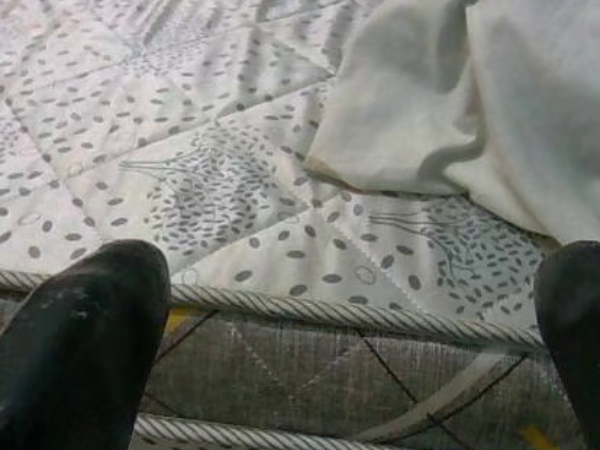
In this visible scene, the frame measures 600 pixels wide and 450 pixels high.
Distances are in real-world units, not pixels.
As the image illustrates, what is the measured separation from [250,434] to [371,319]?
0.084 meters

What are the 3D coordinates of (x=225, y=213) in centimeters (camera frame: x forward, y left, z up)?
(30.3, 3.8, 0.6)

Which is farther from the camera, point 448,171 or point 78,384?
point 448,171

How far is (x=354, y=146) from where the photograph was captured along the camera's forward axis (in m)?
0.315

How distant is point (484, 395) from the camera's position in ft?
0.825

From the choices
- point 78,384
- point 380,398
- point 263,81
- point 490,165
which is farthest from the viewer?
point 263,81

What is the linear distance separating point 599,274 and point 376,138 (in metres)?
0.234

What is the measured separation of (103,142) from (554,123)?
0.799 feet

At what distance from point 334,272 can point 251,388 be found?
0.213 feet

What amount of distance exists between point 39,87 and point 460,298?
30.0 centimetres

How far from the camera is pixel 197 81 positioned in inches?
15.57

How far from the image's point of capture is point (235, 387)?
0.269m

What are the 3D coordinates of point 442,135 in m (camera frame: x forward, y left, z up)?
(0.304, -0.073, 0.046)

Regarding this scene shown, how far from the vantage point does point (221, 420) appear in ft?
0.921

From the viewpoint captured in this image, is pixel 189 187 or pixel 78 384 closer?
pixel 78 384

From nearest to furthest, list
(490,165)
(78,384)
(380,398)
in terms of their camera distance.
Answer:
(78,384) → (380,398) → (490,165)

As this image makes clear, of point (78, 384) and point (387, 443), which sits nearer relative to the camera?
point (78, 384)

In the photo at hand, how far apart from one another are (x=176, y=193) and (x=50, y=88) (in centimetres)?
14.4

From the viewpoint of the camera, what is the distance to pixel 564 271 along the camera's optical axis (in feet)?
0.311

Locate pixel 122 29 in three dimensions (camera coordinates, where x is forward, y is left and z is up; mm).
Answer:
(450, 134, 147)

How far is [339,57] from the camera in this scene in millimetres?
422

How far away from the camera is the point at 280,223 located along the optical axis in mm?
298

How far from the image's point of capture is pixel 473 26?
0.914 feet
